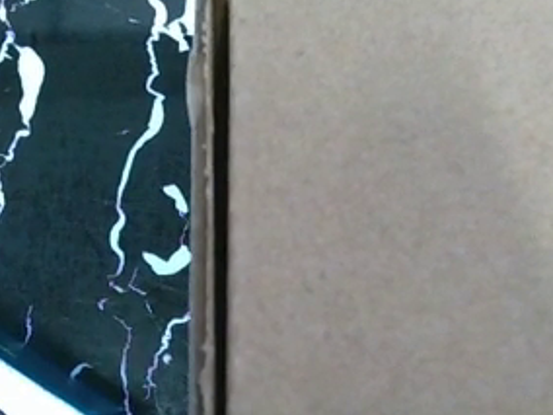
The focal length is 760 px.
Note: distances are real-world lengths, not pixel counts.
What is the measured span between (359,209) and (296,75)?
0.051 ft

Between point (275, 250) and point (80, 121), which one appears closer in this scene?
point (275, 250)

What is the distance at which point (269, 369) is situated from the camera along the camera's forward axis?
0.219 feet

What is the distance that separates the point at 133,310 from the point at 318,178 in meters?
0.173

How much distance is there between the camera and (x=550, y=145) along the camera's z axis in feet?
0.257

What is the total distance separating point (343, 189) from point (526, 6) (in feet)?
0.100

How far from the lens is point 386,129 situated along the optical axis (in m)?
0.077

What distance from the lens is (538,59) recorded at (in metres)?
0.083

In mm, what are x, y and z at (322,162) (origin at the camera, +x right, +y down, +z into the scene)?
(4, -4, 75)

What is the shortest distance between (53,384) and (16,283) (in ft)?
0.173

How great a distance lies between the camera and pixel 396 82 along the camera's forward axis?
79 mm

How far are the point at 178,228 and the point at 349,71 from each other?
17.0cm

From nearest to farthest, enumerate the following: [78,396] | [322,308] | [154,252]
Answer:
[322,308] → [78,396] → [154,252]

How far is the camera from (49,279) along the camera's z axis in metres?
0.239

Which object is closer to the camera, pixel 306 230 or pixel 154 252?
pixel 306 230

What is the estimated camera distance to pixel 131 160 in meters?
0.249

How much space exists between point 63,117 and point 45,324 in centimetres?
6.8

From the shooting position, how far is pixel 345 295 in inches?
2.75

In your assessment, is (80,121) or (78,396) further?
(80,121)

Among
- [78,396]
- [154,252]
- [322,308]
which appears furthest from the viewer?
[154,252]

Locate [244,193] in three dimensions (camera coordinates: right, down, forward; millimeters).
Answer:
(-3, -1, 74)

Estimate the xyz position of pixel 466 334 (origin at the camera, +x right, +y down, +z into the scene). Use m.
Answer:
(0.017, 0.012, 0.069)

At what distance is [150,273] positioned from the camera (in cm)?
24.0
